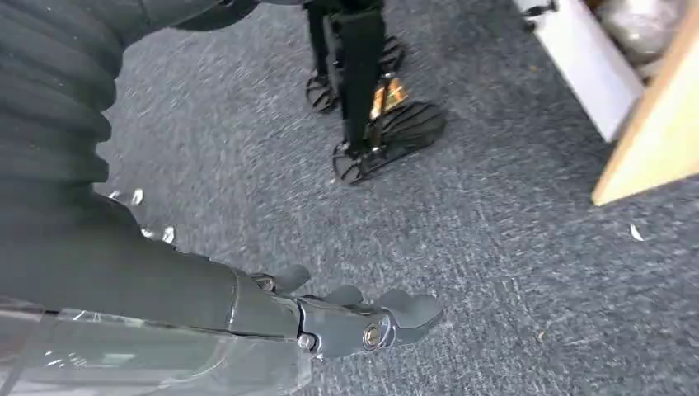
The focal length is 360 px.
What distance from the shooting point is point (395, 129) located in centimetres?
72.7
